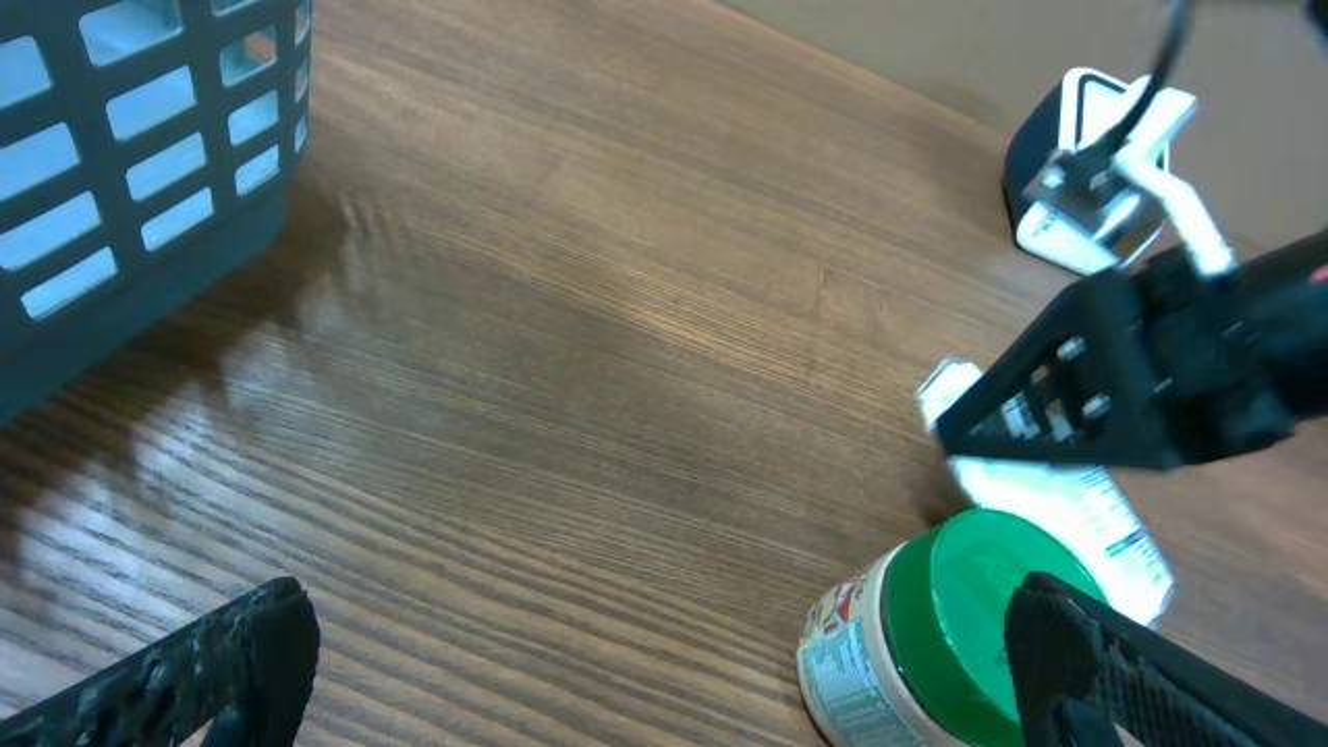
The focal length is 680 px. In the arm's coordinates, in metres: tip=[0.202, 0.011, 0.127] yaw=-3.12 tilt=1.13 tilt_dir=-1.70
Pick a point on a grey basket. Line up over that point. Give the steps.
Grey basket: at (154, 86)
Where the gripper would land: below the image
Offset right in the image ≈ -0.128 m
Offset up in the image ≈ 0.134 m
Image right, in the arm's axes = (cos(yaw), sin(yaw)) = (cos(-3.12), sin(-3.12)) = (-1.000, -0.022)
Image up, in the arm's axes = (-sin(yaw), cos(yaw)) = (0.022, -1.000)
Move = offset right × image right + offset up × image up = -0.128 × (-1.000, -0.022) + 0.134 × (0.022, -1.000) = (0.131, -0.131) m
Target = tip + move = (0.202, 0.011) + (0.131, -0.131) = (0.333, -0.120) m
Distance to move = √(0.131² + (-0.131)²) = 0.185 m
Lined up already (within 0.02 m)? 0.185 ≥ 0.02, so no
